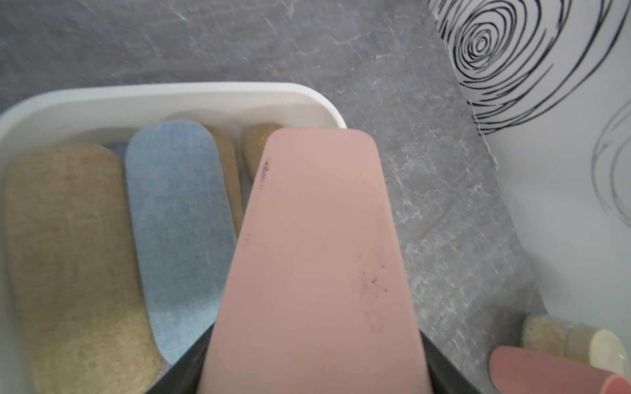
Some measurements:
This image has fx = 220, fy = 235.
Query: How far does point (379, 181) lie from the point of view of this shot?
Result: 11.6 centimeters
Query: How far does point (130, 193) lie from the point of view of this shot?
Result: 14.4 centimeters
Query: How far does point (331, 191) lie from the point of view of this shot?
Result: 11.1 centimeters
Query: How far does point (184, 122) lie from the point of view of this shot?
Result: 15.7 centimeters
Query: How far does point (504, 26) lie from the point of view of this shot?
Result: 36.0 centimeters
